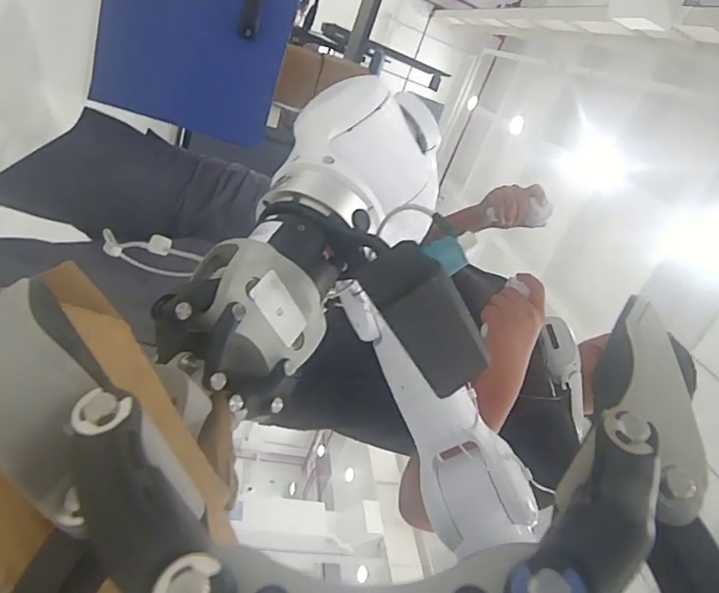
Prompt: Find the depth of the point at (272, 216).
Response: 28.2 centimetres

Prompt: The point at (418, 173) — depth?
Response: 33.4 centimetres

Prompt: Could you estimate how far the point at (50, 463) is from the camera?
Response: 8.6 centimetres

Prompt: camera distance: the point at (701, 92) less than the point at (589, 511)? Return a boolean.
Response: false

